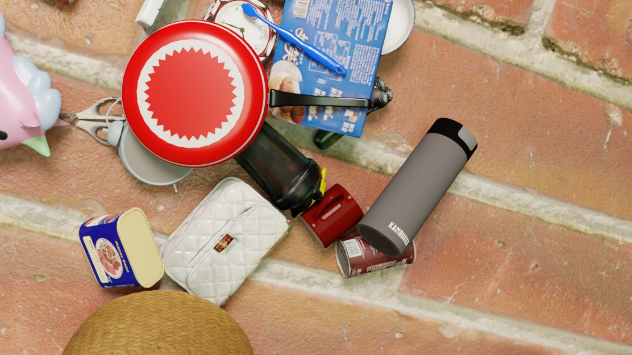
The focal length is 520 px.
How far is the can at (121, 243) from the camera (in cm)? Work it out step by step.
Edge pixels: (118, 213), (148, 288)
Actual span across the line of sight ≈ 12.1 cm
Span in pixels = √((148 - 118)² + (288 - 213)²) = 81 px
Distance = focal length × actual span / span in pixels = 520 × 12.1 / 81 = 77.7 cm
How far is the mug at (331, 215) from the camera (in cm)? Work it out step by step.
Edge pixels: (311, 233), (353, 197)
Actual span across the line of sight ≈ 9.0 cm
Span in pixels = √((353 - 311)² + (233 - 197)²) = 55 px
Distance = focal length × actual span / span in pixels = 520 × 9.0 / 55 = 85.1 cm
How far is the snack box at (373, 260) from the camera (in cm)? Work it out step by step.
Edge pixels: (336, 261), (413, 243)
Actual span across the line of sight ≈ 13.5 cm
Span in pixels = √((413 - 336)² + (261 - 243)²) = 79 px
Distance = focal length × actual span / span in pixels = 520 × 13.5 / 79 = 88.9 cm
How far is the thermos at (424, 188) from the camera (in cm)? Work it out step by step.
Edge pixels: (464, 126), (372, 247)
Actual span across the line of sight ≈ 24.9 cm
Span in pixels = √((464 - 372)² + (247 - 126)²) = 152 px
Distance = focal length × actual span / span in pixels = 520 × 24.9 / 152 = 85.2 cm
